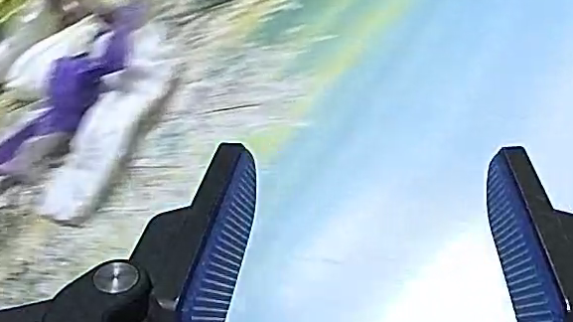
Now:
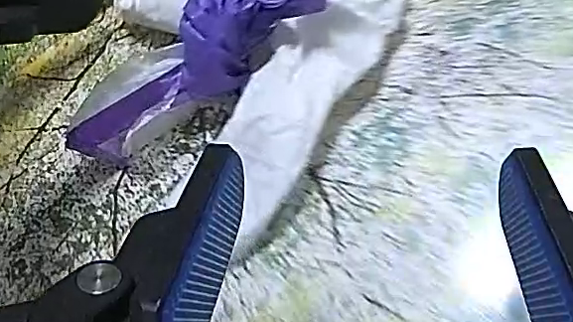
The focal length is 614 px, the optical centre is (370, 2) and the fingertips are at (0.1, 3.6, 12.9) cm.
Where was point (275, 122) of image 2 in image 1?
[102, 131]
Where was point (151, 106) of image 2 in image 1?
[32, 136]
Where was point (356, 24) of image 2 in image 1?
[147, 76]
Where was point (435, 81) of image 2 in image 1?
[198, 106]
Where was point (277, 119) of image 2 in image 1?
[103, 129]
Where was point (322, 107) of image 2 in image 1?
[129, 124]
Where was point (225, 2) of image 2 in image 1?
[72, 69]
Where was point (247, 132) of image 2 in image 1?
[84, 141]
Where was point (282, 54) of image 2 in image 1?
[104, 96]
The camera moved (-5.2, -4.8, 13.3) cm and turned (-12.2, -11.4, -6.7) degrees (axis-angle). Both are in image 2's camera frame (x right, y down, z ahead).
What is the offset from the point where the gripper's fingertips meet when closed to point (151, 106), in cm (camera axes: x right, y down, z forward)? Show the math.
Same point in image 1: (32, 136)
Lens distortion: too large to triangulate
Estimated depth: about 20.1 cm
Right of the camera: about -7.6 cm
Down from the camera: about 3.6 cm
From the fingertips = (right, down, depth) - fingertips = (-7.6, 3.6, 20.1) - (0.1, 3.6, 12.9) = (-7.7, 0.0, 7.2) cm
Between the fingers? no
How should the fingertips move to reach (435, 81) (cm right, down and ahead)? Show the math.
Same point in image 1: (198, 106)
Lens distortion: small
Without the rotation = (198, 106) rotated by (12.2, 11.4, 6.7) degrees = (323, -40)
Parallax in y = -40 - 81 = -121 px
Pixels from centre = -40 - 2 = -42 px
Depth = (focal length * move down - pixels from centre * move ahead) / parallax = (614 * (-4.8) - (-42) * 13.3) / (-121) = (-2947.2 - (-558.6)) / (-121) = -2388.6 / (-121) = 19.7 cm
Right of the camera = (x - centre x) * depth / focal length = (435 - 370) * 19.7 / 614 = 2.1 cm
Down from the camera = (y - centre y) * depth / focal length = (81 - 2) * 19.7 / 614 = 2.5 cm
From the fingertips = (right, down, depth) - fingertips = (2.1, 2.5, 19.7) - (0.1, 3.6, 12.9) = (2.0, -1.1, 6.8) cm
Between the fingers? no
